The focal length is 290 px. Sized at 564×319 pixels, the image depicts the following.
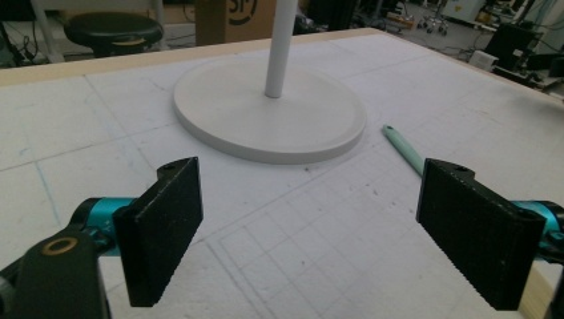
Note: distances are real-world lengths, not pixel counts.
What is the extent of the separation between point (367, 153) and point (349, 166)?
0.033 m

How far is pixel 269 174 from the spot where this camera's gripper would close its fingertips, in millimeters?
123

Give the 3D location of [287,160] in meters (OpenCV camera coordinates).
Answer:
(0.005, 0.000, 0.245)

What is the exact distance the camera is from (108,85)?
30.2cm

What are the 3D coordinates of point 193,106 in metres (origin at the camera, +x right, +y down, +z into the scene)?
(-0.084, -0.050, 0.275)

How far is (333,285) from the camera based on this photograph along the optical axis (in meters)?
0.169

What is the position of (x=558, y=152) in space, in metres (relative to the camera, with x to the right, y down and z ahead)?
(0.329, -0.009, 0.342)

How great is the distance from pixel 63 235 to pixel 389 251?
183 mm

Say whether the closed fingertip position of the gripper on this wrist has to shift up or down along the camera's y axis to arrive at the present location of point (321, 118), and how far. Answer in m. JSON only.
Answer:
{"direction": "up", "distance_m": 0.049}

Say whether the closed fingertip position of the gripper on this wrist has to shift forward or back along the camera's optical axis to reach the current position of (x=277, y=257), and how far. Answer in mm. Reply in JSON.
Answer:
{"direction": "forward", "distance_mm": 64}

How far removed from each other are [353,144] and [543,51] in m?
3.566

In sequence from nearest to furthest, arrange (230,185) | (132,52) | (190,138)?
(230,185) → (190,138) → (132,52)

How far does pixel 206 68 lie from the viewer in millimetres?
347

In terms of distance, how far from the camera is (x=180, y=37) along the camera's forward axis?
2.259 metres

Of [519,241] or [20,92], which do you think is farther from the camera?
[20,92]

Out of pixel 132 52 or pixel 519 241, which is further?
pixel 132 52

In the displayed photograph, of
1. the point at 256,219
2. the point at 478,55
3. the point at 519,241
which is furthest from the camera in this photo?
the point at 478,55

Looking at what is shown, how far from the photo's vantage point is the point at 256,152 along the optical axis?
240 mm

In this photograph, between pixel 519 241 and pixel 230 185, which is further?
pixel 230 185

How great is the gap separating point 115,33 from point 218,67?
0.820 m

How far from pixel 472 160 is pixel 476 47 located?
4087 millimetres

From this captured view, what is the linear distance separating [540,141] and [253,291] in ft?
1.328

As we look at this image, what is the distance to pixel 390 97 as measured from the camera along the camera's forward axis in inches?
15.34

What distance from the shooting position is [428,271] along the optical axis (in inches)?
7.32

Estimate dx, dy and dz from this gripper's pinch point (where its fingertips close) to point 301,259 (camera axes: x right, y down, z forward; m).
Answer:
(0.002, 0.055, 0.065)

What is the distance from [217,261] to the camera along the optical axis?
170 millimetres

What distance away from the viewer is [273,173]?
236 mm
